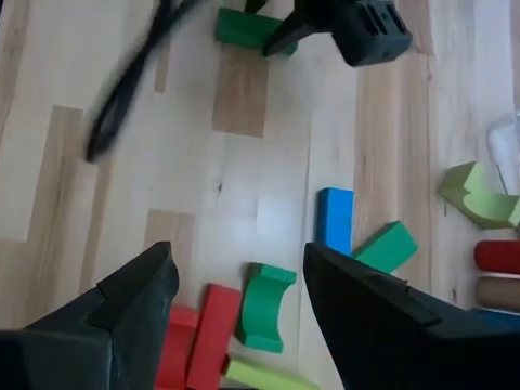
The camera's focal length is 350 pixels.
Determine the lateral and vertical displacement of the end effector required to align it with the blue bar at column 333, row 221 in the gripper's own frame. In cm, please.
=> It's 9.0cm right and 6.4cm down.
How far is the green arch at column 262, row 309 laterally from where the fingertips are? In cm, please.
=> 2.9cm right, approximately.
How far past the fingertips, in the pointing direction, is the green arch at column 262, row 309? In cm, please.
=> 12.0cm forward.
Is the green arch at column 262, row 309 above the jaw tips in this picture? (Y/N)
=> N.
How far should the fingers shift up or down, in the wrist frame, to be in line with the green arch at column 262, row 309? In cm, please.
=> A correction of 11.5cm down.
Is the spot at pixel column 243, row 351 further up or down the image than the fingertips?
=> In the image, the spot at pixel column 243, row 351 appears further down.
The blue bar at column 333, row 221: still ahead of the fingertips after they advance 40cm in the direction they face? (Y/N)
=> N
